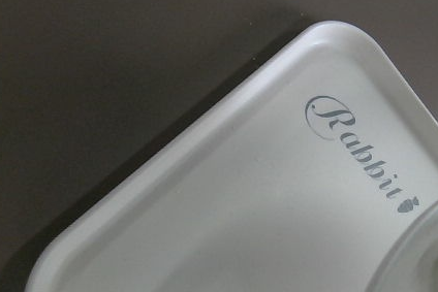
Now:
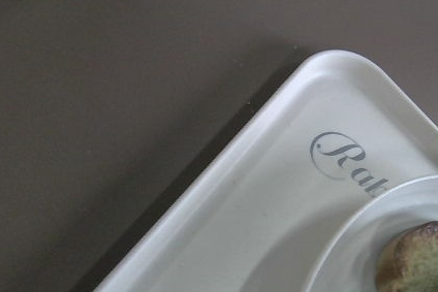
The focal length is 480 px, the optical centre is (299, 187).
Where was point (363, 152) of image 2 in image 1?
[353, 118]
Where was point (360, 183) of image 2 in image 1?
[347, 145]
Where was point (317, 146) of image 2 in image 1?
[312, 106]
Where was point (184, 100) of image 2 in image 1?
[196, 48]
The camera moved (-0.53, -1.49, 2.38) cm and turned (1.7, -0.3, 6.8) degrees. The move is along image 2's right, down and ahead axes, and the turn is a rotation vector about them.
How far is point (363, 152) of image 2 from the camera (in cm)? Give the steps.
Match in image 1: (353, 118)
Lens distortion: small
With the camera's turn undone = (353, 118) rotated by (-1.7, 0.3, -6.8) degrees = (348, 126)
Disparity in y = 126 - 152 = -26 px
Pixels from centre = 126 - 187 = -61 px
Depth = (focal length * move down - pixels from centre * move ahead) / disparity = (480 * (-1.49) - (-61) * 2.38) / (-26) = (-715.2 - (-145.18)) / (-26) = -570.02 / (-26) = 21.9 cm
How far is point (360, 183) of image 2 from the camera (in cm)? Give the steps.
Match in image 1: (347, 145)
Lens distortion: small
With the camera's turn undone = (347, 145) rotated by (-1.7, 0.3, -6.8) degrees = (345, 154)
Disparity in y = 154 - 183 = -29 px
Pixels from centre = 154 - 187 = -33 px
Depth = (focal length * move down - pixels from centre * move ahead) / disparity = (480 * (-1.49) - (-33) * 2.38) / (-29) = (-715.2 - (-78.54)) / (-29) = -636.66 / (-29) = 22.0 cm
